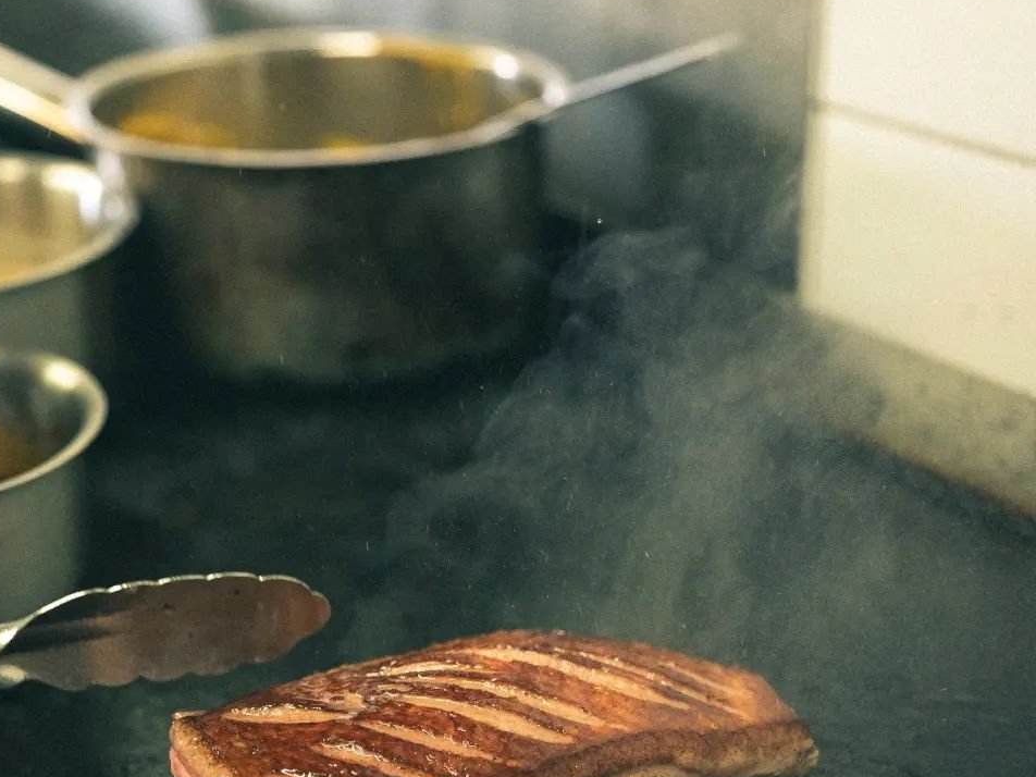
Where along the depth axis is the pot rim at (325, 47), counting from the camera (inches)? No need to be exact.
45
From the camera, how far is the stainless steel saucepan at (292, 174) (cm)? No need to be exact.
100
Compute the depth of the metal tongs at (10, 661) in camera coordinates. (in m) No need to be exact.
0.83
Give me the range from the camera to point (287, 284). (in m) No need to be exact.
1.01
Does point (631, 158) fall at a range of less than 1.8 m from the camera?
Yes
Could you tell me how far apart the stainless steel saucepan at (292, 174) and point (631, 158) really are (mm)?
154
